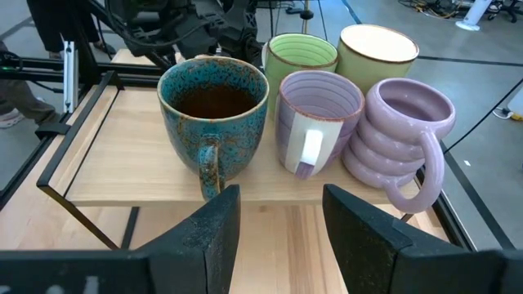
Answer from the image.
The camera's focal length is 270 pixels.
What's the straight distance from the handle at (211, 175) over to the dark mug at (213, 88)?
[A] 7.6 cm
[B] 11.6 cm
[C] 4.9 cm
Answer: [B]
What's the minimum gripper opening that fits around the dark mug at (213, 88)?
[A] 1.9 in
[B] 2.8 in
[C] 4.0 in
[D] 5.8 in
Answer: [C]
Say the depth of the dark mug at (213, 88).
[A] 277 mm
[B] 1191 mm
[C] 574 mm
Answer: [A]
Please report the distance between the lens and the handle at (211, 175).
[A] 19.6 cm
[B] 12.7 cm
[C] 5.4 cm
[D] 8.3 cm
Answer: [A]
